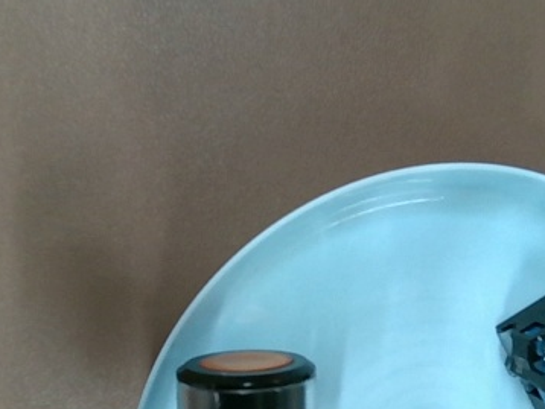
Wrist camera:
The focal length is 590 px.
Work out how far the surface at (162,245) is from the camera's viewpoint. approximately 6.6 inches
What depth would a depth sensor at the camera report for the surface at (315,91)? approximately 6.8 inches
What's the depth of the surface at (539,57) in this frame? approximately 7.1 inches
